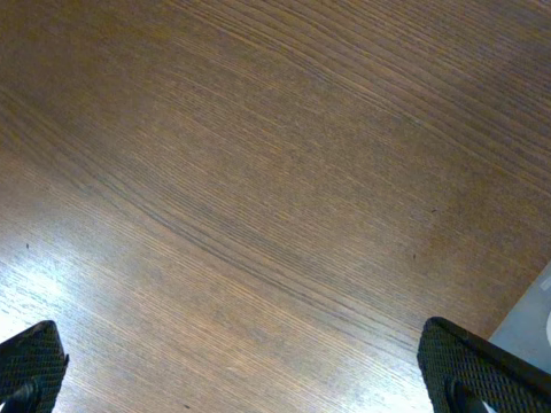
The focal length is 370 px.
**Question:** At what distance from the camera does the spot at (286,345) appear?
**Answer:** 32.1cm

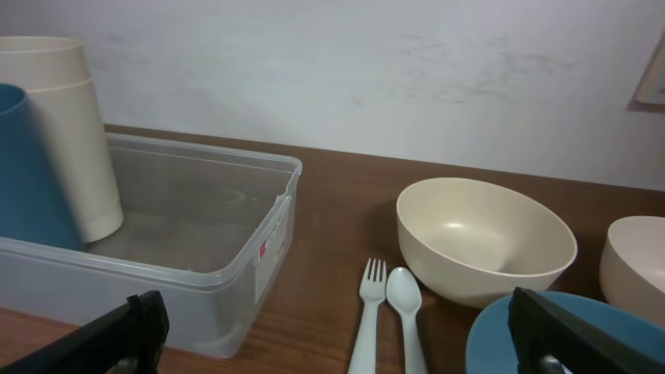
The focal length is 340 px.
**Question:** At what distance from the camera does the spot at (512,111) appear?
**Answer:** 54.7cm

